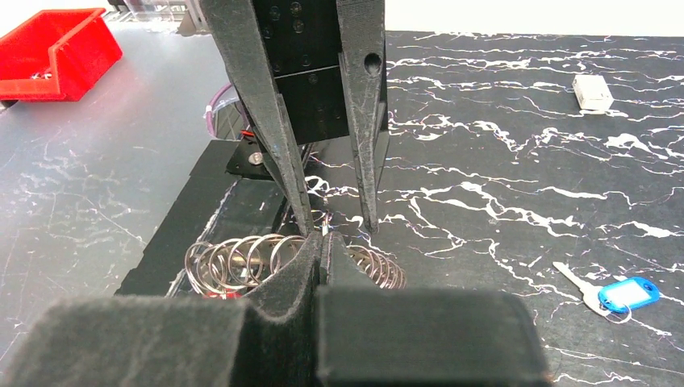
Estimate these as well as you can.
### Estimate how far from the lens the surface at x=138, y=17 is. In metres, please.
Around 0.734 metres.

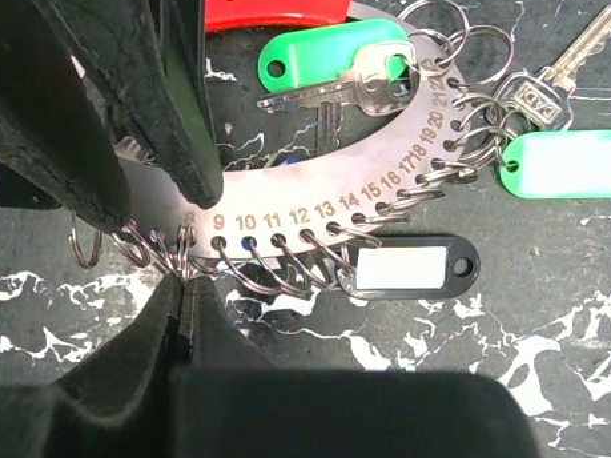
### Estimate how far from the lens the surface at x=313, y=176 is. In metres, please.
Around 0.161 metres.

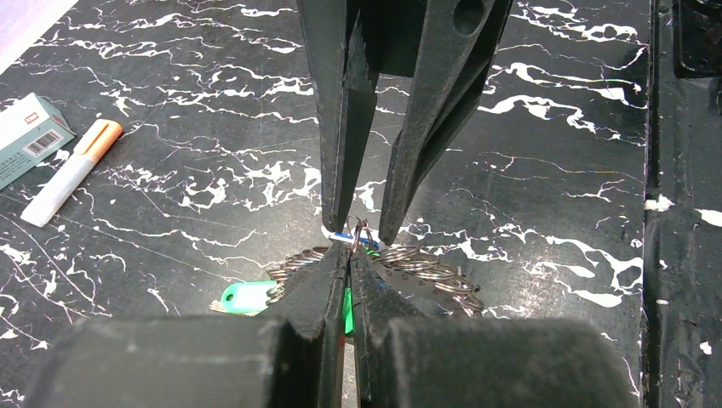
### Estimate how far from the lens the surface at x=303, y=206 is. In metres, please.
Around 0.295 metres.

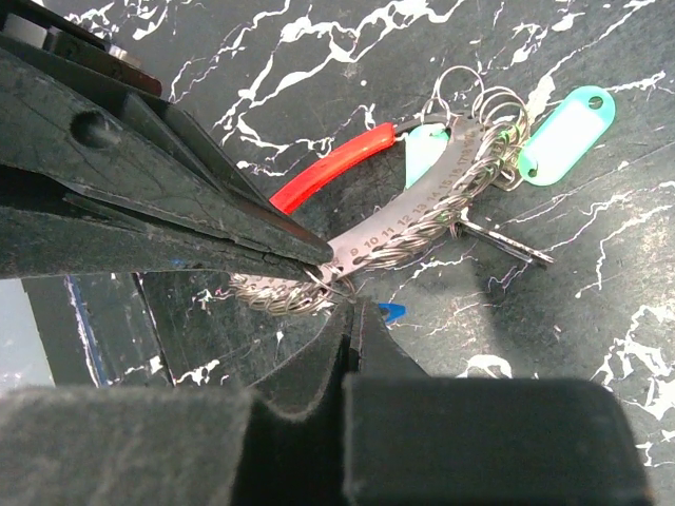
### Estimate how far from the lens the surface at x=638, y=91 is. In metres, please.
Around 0.182 metres.

